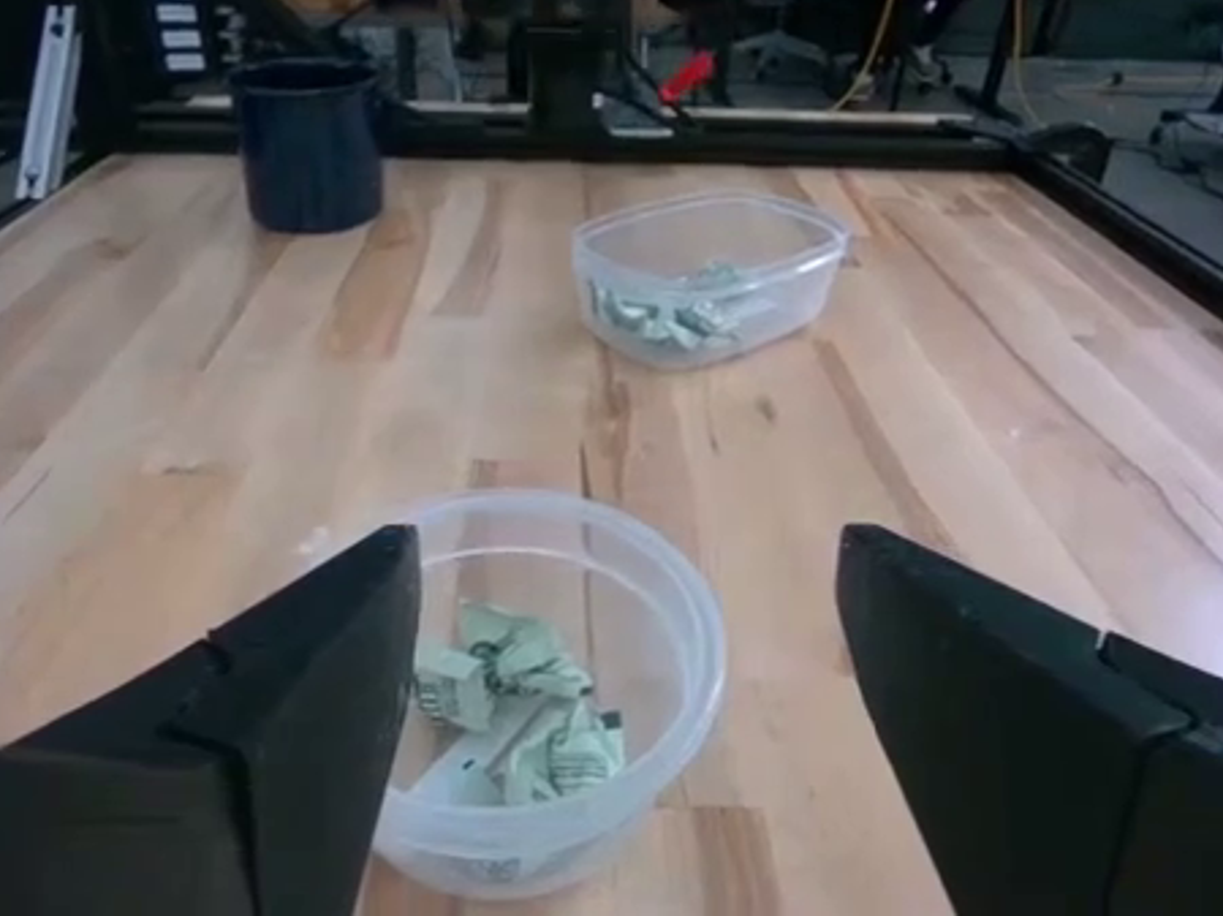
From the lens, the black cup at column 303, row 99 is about fifty-one centimetres away.
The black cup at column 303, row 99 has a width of eight centimetres.
